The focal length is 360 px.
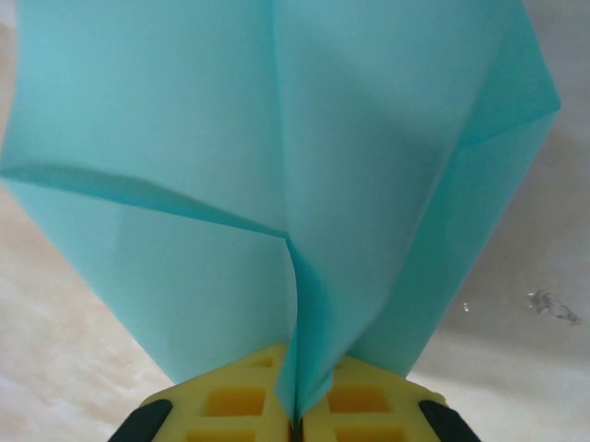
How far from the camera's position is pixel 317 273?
0.093m

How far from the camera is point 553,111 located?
7.1 cm

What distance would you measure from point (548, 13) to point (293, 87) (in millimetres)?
50

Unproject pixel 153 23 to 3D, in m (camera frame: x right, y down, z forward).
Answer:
(-0.031, -0.045, 0.079)

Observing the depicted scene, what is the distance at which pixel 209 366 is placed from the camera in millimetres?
107

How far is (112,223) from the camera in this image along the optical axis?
9.7 cm

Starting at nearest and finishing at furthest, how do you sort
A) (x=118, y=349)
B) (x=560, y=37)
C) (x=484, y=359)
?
(x=560, y=37)
(x=484, y=359)
(x=118, y=349)

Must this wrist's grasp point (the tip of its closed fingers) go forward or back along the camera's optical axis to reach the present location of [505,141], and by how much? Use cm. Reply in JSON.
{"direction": "back", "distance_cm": 1.9}

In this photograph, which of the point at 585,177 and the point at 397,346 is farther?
the point at 397,346

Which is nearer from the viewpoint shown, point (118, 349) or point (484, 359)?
point (484, 359)

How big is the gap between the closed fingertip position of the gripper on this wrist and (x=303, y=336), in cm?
0.7

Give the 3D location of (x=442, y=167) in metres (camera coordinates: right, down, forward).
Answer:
(0.032, -0.013, 0.079)

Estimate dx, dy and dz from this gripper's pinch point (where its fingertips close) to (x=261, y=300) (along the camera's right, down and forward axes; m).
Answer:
(-0.010, -0.015, 0.003)

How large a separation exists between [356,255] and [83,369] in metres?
0.102

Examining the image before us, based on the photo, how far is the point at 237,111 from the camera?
0.083m

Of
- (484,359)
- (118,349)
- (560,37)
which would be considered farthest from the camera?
(118,349)

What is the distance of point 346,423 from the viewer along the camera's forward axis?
58 millimetres

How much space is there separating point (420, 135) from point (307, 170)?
26mm

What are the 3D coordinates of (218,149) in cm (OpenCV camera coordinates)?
(-1.8, -1.8, 8.7)

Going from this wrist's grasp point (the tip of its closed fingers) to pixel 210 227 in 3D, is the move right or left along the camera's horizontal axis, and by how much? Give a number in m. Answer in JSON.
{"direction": "left", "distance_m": 0.022}

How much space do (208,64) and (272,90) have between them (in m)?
0.015

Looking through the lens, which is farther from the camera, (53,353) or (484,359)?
(53,353)

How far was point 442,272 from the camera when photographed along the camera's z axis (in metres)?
0.087

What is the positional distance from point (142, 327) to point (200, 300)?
2.4 centimetres

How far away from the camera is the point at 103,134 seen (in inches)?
3.57

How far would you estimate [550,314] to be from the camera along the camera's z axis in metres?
0.085

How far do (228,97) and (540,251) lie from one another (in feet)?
0.257
